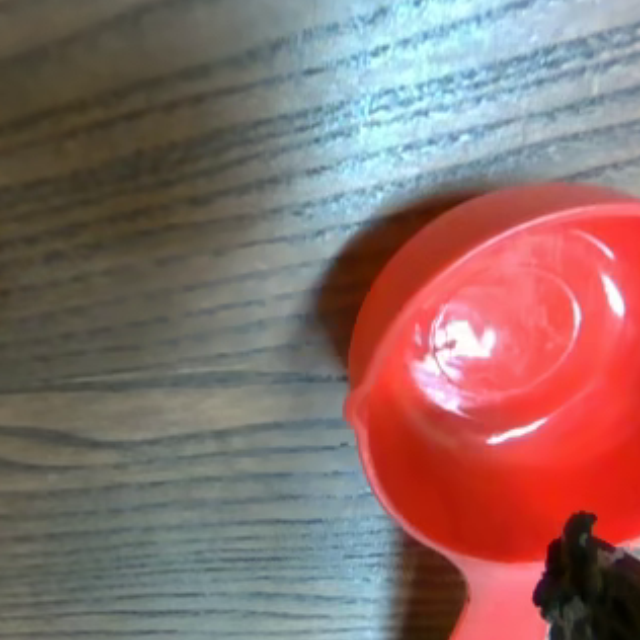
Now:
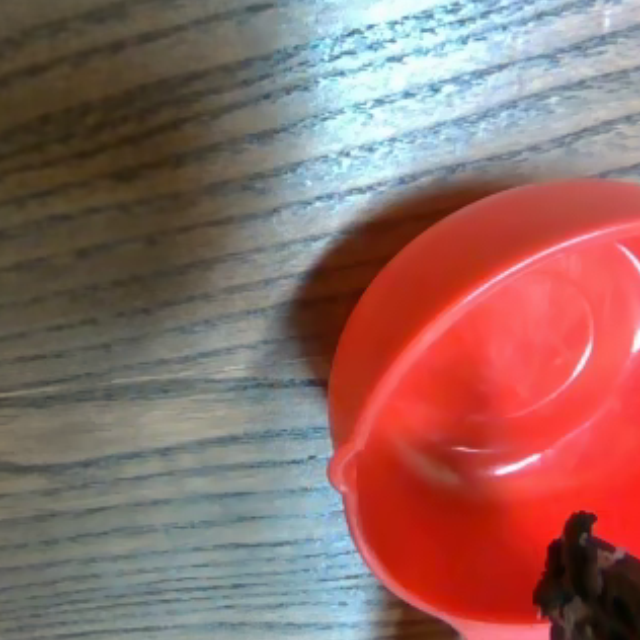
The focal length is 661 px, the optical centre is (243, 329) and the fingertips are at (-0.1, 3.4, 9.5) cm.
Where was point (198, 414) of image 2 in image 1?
[248, 402]
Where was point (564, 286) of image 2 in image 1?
[548, 275]
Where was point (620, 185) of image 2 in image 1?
[589, 184]
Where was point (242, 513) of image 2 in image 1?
[282, 492]
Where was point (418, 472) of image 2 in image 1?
[422, 430]
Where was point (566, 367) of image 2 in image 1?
[557, 350]
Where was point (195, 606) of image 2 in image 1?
[236, 576]
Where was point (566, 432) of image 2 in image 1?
[557, 406]
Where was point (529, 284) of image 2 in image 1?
[523, 277]
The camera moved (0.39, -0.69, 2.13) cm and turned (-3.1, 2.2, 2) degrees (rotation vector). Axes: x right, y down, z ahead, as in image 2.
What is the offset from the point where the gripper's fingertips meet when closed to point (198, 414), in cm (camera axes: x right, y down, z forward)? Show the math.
In image 1: (248, 402)
Lens distortion: small
With the camera's turn undone = (248, 402) rotated by (3.1, -2.2, -2) degrees = (225, 366)
Disparity in y = 366 - 414 = -48 px
Pixels from centre = 366 - 329 = 37 px
Depth = (focal length * move down - pixels from centre * move ahead) / disparity = (661 * (-0.69) - 37 * 2.13) / (-48) = (-456.09 - 78.81) / (-48) = -534.9 / (-48) = 11.1 cm
Right of the camera = (x - centre x) * depth / focal length = (198 - 243) * 11.1 / 661 = -0.8 cm
Down from the camera = (y - centre y) * depth / focal length = (414 - 329) * 11.1 / 661 = 1.4 cm
Offset = (right, down, depth) - fingertips = (-0.8, 1.4, 11.1) - (-0.1, 3.4, 9.5) = (-0.7, -2.0, 1.6) cm
Would the fingertips close on that exact spot? no
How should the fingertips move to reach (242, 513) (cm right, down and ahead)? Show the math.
In image 1: (282, 492)
Lens distortion: small
With the camera's turn undone = (282, 492) rotated by (3.1, -2.2, -2) degrees = (261, 453)
Disparity in y = 453 - 513 = -60 px
Pixels from centre = 453 - 329 = 124 px
Depth = (focal length * move down - pixels from centre * move ahead) / disparity = (661 * (-0.69) - 124 * 2.13) / (-60) = (-456.09 - 264.12) / (-60) = -720.21 / (-60) = 12.0 cm
Right of the camera = (x - centre x) * depth / focal length = (242 - 243) * 12.0 / 661 = 0.0 cm
Down from the camera = (y - centre y) * depth / focal length = (513 - 329) * 12.0 / 661 = 3.3 cm
Offset = (right, down, depth) - fingertips = (0.0, 3.3, 12.0) - (-0.1, 3.4, 9.5) = (0.1, -0.1, 2.5) cm
Would the fingertips close on that exact spot? no
